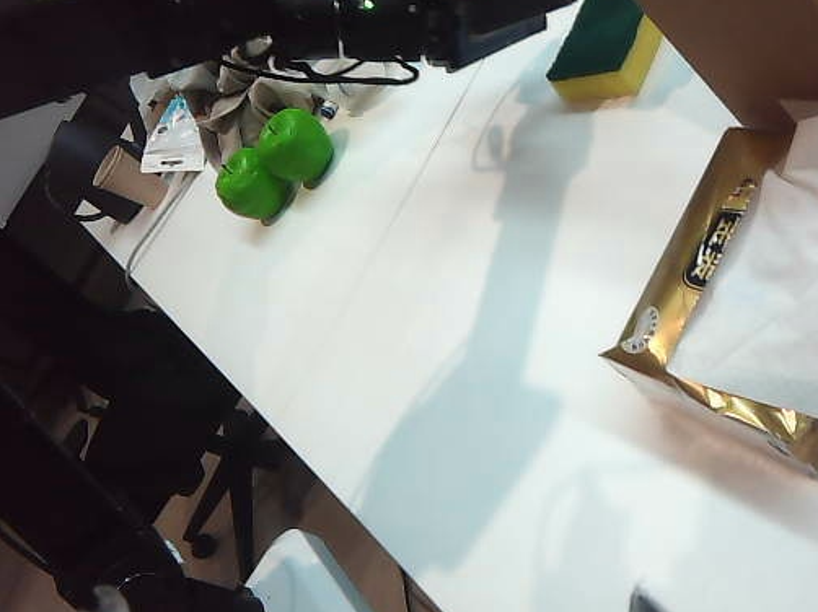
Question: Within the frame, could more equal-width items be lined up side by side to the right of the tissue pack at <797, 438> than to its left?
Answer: no

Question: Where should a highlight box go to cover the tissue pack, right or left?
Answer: right

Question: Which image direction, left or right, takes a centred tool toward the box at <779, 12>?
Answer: right

